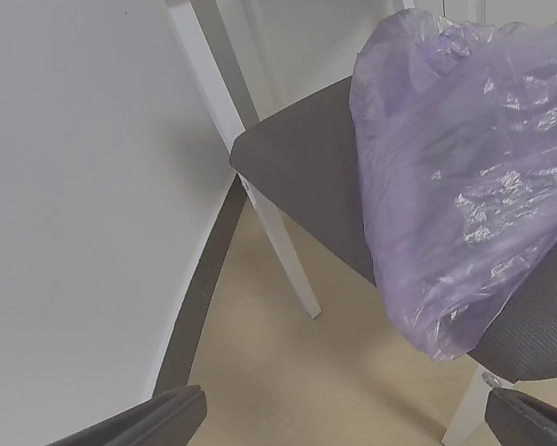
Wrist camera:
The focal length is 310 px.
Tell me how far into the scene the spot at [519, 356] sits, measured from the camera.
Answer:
4.0 inches
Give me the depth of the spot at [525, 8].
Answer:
15.1 inches
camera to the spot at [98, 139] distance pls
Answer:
21.5 inches
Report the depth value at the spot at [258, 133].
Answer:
14.1 inches
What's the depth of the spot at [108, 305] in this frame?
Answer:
20.6 inches
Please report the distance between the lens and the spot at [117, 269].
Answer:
21.8 inches
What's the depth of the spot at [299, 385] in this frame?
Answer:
22.0 inches
